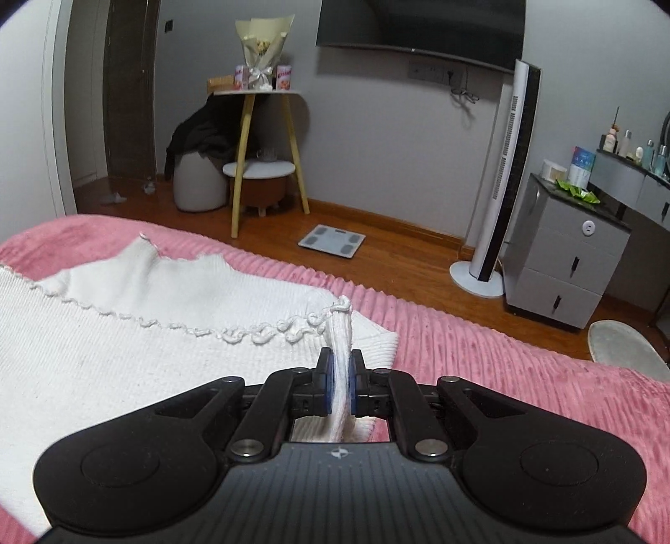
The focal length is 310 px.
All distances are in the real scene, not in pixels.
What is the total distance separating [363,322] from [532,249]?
1.03m

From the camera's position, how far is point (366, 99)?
1399 millimetres

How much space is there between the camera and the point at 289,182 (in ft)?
5.82

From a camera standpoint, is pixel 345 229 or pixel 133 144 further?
pixel 133 144

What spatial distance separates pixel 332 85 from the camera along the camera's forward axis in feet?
4.65

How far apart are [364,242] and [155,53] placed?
2174 millimetres

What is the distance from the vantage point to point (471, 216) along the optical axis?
1490 millimetres

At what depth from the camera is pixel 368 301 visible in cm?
33.2

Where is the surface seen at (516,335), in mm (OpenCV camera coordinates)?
(709, 208, 1069)

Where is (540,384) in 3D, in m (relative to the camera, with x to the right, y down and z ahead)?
(0.195, 0.097, 0.238)

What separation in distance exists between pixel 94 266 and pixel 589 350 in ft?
5.20

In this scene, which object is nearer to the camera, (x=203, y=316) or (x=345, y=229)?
(x=203, y=316)

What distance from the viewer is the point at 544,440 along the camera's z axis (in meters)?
0.05

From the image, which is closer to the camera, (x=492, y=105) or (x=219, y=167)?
(x=492, y=105)

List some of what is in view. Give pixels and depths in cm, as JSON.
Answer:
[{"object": "tower fan", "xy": [503, 176], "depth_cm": 107.8}, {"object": "bathroom scale", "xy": [332, 242], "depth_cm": 151.3}, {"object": "grey drawer cabinet", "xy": [565, 260], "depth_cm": 94.8}, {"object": "side table", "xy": [259, 169], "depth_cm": 149.9}]

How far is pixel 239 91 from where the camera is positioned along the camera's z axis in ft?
3.81

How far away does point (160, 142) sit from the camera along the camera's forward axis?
6.619ft

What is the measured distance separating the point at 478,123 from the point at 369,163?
2.013 ft
